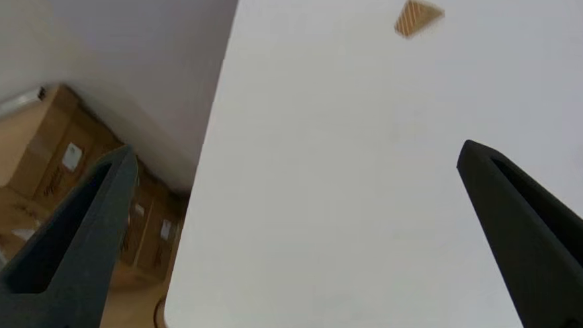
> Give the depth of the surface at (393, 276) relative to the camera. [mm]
313 mm.
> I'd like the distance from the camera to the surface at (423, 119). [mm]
386 mm.
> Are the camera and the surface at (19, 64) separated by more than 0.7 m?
Yes.
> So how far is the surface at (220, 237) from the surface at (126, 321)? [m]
1.092 m.
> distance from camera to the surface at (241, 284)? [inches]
14.0 in.
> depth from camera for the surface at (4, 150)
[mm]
945 mm.
